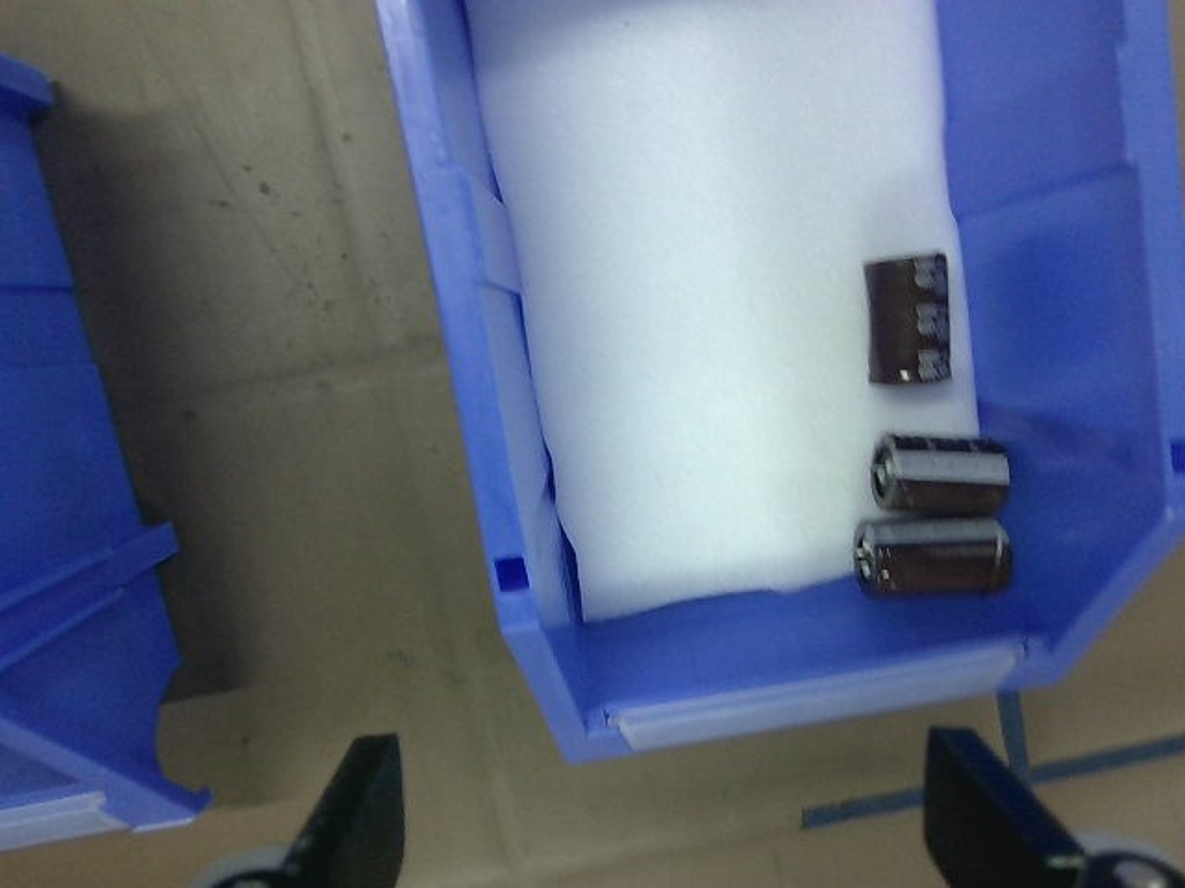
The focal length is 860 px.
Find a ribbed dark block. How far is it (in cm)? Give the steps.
Position in the image: (908, 320)
Edges: (906, 258), (911, 384)
Size in the image = √((911 − 906)² + (384 − 258)²) = 126 px
True size ≈ 4.6 cm
Distance = focal length × true size ÷ size in the image = 860 × 4.6 ÷ 126 = 31.4 cm
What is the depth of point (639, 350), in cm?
34.2
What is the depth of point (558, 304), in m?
0.338
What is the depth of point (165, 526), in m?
0.368
